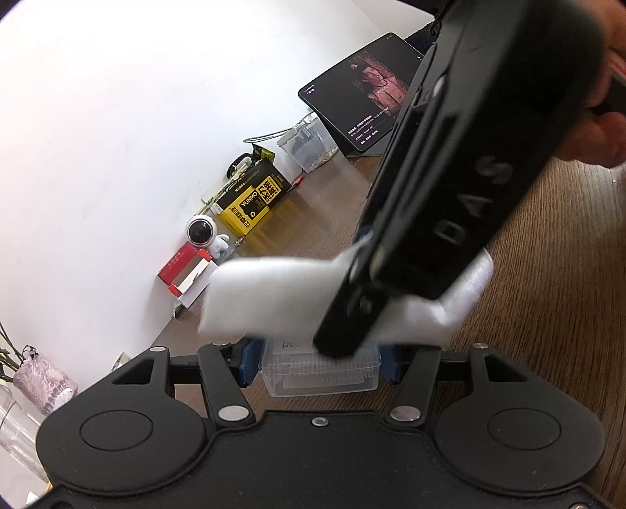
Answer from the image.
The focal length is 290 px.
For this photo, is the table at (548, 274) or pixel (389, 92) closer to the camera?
the table at (548, 274)

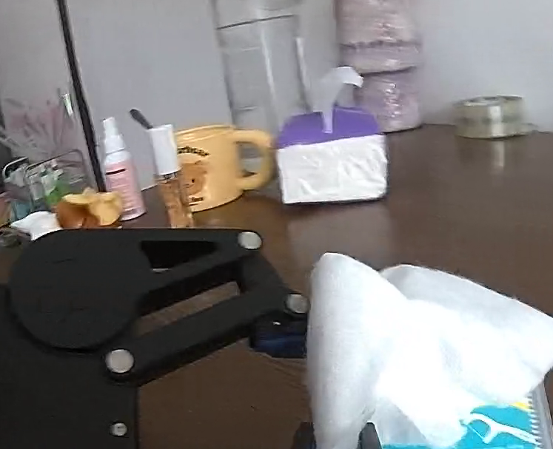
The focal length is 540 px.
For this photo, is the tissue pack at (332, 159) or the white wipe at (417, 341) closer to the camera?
the white wipe

